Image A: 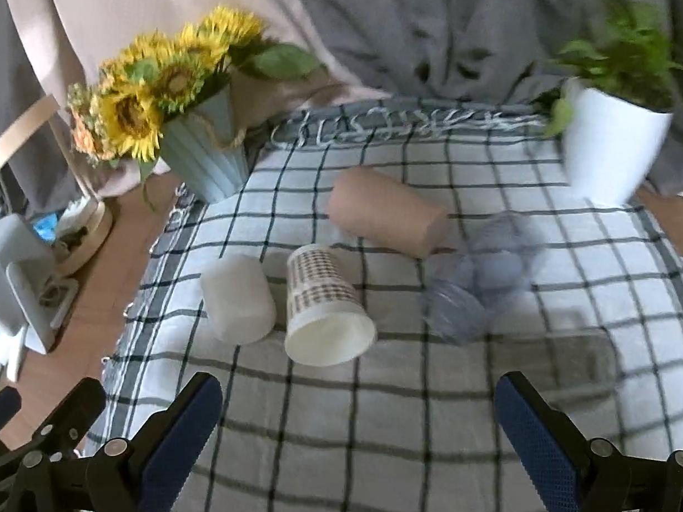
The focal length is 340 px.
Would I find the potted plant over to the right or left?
left
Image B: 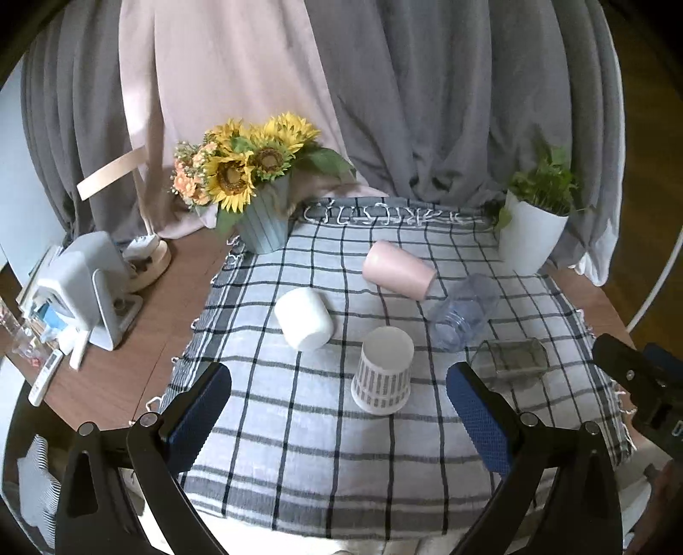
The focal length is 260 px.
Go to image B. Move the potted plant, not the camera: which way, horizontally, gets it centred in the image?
left
